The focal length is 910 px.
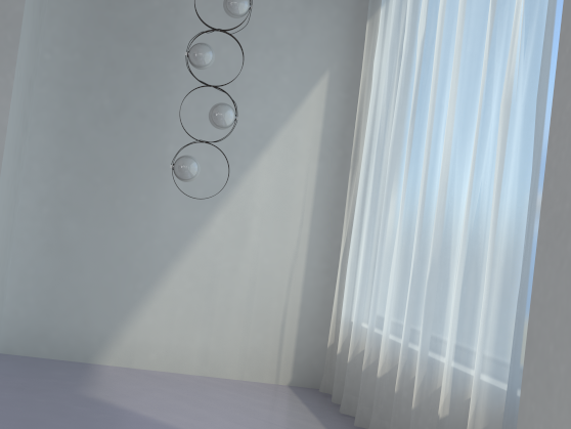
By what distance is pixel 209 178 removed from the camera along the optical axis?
604cm

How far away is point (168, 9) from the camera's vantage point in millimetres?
6019

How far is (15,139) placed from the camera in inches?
211

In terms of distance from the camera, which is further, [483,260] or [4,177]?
[4,177]

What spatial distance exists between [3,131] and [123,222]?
1.19 m

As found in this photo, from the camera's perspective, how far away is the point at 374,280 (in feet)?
16.0

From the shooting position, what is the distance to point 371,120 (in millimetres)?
5528

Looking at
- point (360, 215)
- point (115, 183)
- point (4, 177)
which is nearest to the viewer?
point (4, 177)

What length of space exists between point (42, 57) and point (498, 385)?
3.91m

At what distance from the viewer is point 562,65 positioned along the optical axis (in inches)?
111

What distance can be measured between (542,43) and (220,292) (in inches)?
130

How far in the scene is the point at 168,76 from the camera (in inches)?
237

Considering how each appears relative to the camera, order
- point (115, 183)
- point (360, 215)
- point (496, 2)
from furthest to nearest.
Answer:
point (115, 183) > point (360, 215) > point (496, 2)

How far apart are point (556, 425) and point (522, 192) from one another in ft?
3.10

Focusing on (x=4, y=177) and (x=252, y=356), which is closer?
(x=4, y=177)

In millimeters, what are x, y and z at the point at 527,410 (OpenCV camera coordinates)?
(722, 584, 2758)

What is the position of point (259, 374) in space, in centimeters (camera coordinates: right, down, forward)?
(-18, 106, 607)

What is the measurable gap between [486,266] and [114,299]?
10.5ft

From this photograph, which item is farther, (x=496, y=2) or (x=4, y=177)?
(x=4, y=177)

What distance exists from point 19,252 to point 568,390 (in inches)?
164

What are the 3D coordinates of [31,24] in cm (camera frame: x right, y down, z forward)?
(-152, -114, 535)

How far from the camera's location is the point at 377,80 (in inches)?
218

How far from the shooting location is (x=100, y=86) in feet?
19.5
